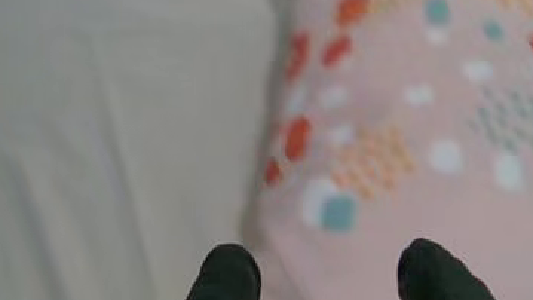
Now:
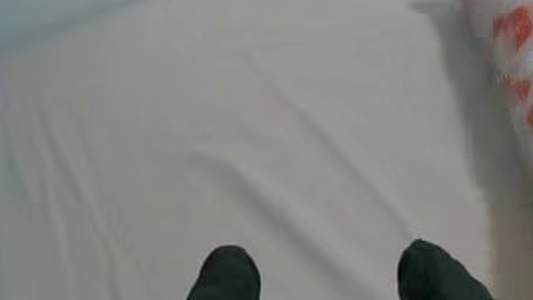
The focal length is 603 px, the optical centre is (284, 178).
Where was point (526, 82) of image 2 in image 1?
[277, 127]
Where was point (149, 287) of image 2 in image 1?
out of view
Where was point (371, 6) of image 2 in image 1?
out of view
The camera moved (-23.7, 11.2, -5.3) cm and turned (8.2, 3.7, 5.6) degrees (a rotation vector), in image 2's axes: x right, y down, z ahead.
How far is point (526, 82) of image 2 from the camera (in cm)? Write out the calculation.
In image 1: (277, 127)
Lens distortion: small
Corrected for the turn = (277, 127) rotated by (-8.2, -3.7, -5.6) degrees = (237, 216)
Shift in x = 237 − 526 = -289 px
Pixels from centre = 237 − 284 = -47 px
Depth = (focal length × move right − pixels from centre × move ahead) ÷ shift = (603 × (-23.7) − (-47) × (-5.3)) ÷ (-289) = (-14291.1 − 249.1) ÷ (-289) = -14540.2 ÷ (-289) = 50.3 cm
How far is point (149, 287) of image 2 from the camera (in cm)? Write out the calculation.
In image 1: out of view, so can't triangulate
Estimated depth ≈ 54.7 cm
